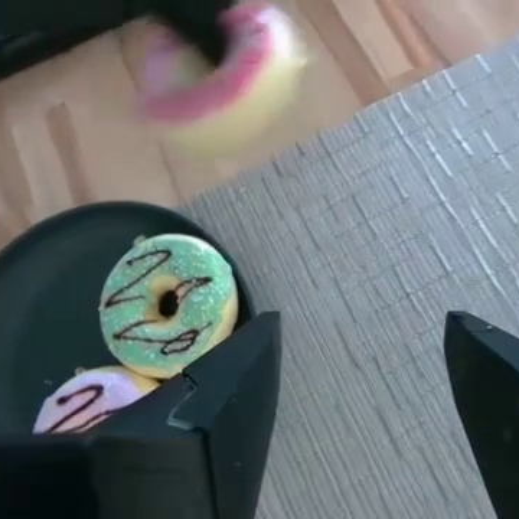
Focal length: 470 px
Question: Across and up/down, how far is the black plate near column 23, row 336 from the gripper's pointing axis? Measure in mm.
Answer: It's 204 millimeters to the left and 94 millimeters down in the gripper's frame.

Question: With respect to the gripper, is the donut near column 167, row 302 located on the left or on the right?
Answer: Left!

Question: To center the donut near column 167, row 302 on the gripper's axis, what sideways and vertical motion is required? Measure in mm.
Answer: The sideways and vertical offset from the gripper's axis to the donut near column 167, row 302 is 106 millimeters to the left and 66 millimeters down.

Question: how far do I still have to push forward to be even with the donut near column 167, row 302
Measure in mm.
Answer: 157 millimeters or so.

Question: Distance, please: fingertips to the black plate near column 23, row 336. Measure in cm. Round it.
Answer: Around 28 centimeters, I'd say.

